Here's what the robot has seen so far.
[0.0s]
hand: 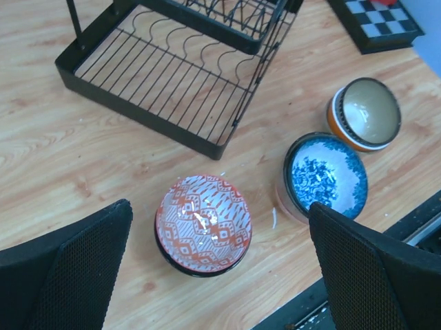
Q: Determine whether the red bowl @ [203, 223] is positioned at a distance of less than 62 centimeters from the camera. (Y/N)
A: Y
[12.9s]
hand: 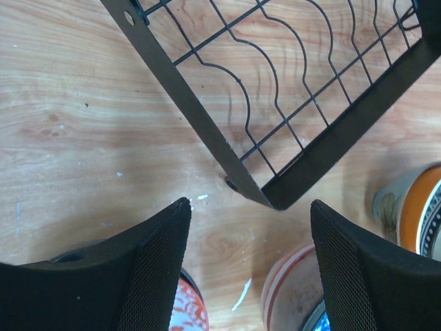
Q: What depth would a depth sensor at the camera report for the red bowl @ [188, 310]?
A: Approximately 18.8 centimeters
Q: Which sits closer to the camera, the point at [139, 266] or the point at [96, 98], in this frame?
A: The point at [139, 266]
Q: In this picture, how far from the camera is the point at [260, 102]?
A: Approximately 27.3 centimeters
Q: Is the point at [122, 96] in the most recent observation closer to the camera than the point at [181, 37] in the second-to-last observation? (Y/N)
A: Y
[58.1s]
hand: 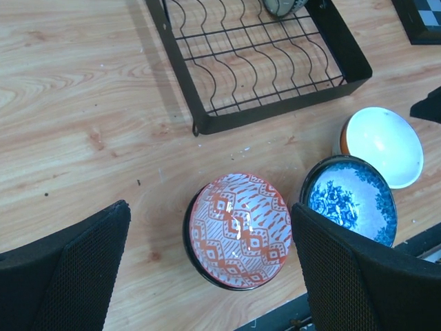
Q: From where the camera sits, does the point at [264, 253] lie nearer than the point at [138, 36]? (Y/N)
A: Y
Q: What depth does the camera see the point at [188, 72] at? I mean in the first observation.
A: Approximately 55.3 centimeters
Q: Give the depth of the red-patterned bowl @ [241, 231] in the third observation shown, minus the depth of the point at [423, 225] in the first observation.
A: -16.1 centimeters
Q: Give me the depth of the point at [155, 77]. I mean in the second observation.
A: Approximately 24.0 centimeters
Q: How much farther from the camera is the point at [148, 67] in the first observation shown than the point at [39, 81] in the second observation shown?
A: 32.6 centimeters
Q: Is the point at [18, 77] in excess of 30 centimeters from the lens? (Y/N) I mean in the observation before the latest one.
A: N
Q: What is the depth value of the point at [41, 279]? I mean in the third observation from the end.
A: Approximately 7.6 centimeters
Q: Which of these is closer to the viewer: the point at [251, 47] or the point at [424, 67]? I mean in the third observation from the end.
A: The point at [251, 47]
